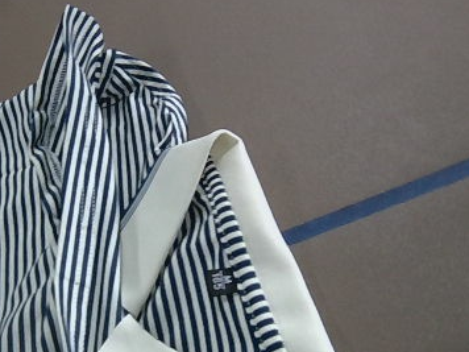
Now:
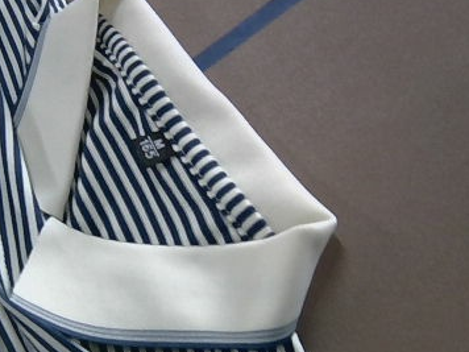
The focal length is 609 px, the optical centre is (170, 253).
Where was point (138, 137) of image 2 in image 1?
[213, 269]
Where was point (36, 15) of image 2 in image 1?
[160, 140]
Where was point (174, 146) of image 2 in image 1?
[238, 285]
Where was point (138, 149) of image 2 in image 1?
[210, 279]
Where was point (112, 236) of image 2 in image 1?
[172, 343]
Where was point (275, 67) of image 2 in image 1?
[339, 240]
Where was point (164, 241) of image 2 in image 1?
out of view
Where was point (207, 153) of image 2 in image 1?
[263, 298]
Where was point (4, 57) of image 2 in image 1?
[127, 165]
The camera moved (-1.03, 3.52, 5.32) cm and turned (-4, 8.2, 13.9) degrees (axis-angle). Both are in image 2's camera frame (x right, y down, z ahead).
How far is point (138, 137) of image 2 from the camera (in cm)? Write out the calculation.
Match in image 1: (213, 269)
Lens distortion: small
Without the rotation = (213, 269) rotated by (4, -8.2, -13.9) degrees = (124, 227)
Disparity in y = 227 - 137 = 90 px
Pixels from centre = 227 - 253 = -26 px
Depth = (focal length · move down - pixels from centre · move ahead) / disparity = (609 · 3.52 - (-26) · 5.32) / 90 = (2143.68 - (-138.32)) / 90 = 2282 / 90 = 25.4 cm
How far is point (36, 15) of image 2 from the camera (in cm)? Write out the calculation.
Match in image 1: (160, 140)
Lens distortion: small
Without the rotation = (160, 140) rotated by (4, -8.2, -13.9) degrees = (39, 110)
Disparity in y = 110 - 15 = 95 px
Pixels from centre = 110 - 253 = -143 px
Depth = (focal length · move down - pixels from centre · move ahead) / disparity = (609 · 3.52 - (-143) · 5.32) / 95 = (2143.68 - (-760.76)) / 95 = 2904.44 / 95 = 30.6 cm
